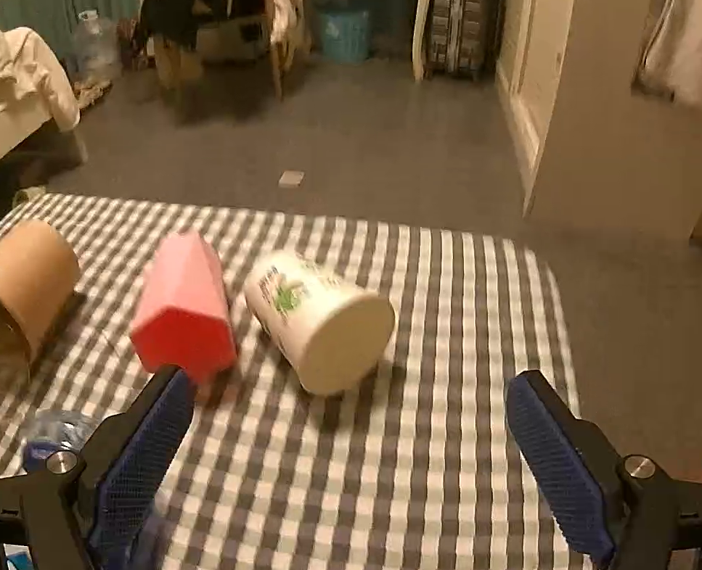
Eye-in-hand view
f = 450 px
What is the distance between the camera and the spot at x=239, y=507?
22.2 centimeters.
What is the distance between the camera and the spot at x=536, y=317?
32.1 centimeters.
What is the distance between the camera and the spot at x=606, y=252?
115.0 centimeters.
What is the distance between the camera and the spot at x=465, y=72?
202.4 centimeters.
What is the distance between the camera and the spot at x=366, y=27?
214.7 centimeters.
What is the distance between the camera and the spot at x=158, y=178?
140.3 centimeters.
